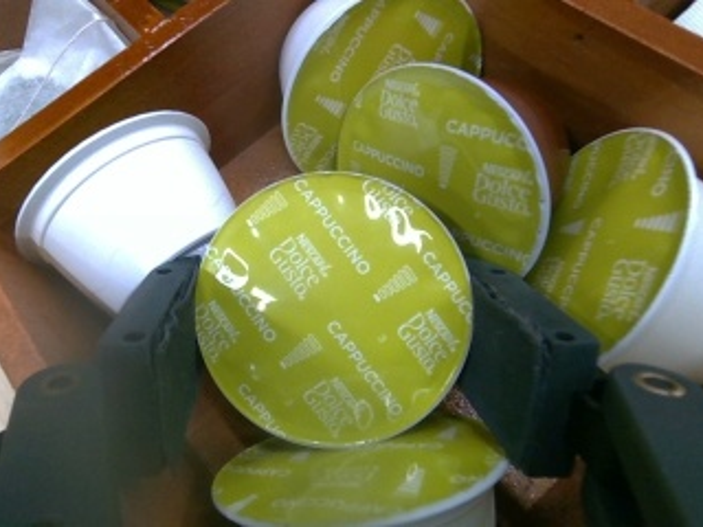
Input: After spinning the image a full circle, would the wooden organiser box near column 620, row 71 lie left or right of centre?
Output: Right.
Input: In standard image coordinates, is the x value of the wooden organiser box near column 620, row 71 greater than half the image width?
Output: Yes.
